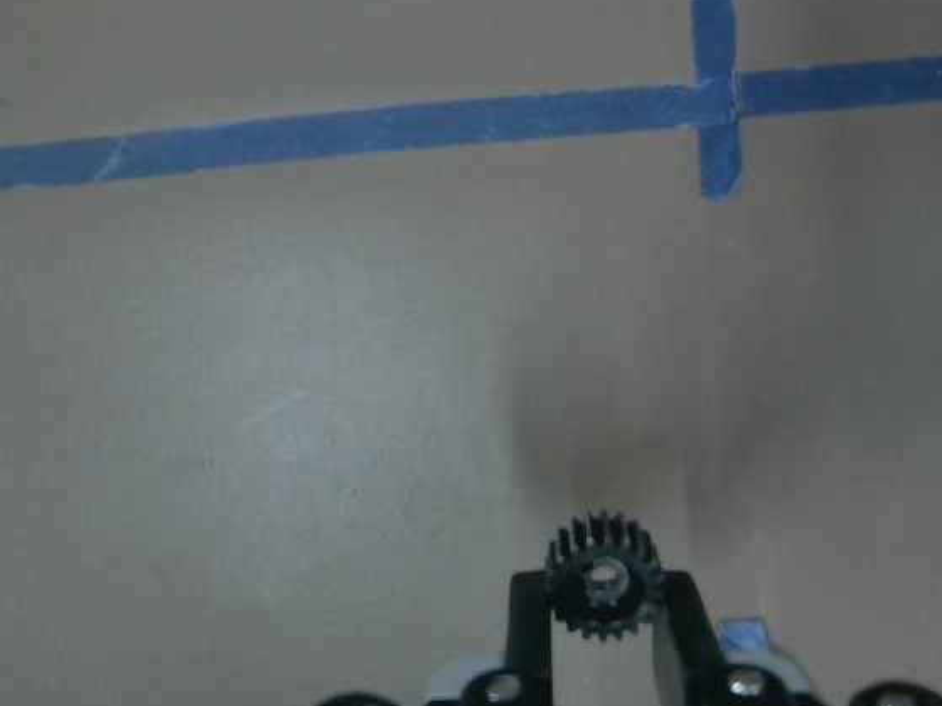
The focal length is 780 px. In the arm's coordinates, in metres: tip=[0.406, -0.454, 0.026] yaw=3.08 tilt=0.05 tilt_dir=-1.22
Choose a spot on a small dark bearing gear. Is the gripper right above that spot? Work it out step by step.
Small dark bearing gear: pixel (604, 572)
Going straight down, the gripper lands at: (602, 628)
Gap right in the picture: about 0.000 m
Gap up in the picture: about 0.013 m
Picture right, in the arm's axes = (cos(yaw), sin(yaw)) = (cos(3.08), sin(3.08)) = (-0.998, 0.062)
Picture up, in the arm's axes = (-sin(yaw), cos(yaw)) = (-0.062, -0.998)
Move = gap right * picture right + gap up * picture up = 0.000 * (-0.998, 0.062) + 0.013 * (-0.062, -0.998) = (-0.001, -0.013) m
New position = tip + move = (0.406, -0.454) + (-0.001, -0.013) = (0.405, -0.467) m
Distance to move = sqrt((-0.001)^2 + (-0.013)^2) = 0.013 m
Lined up (within 0.02 m)? 0.013 < 0.02, so yes
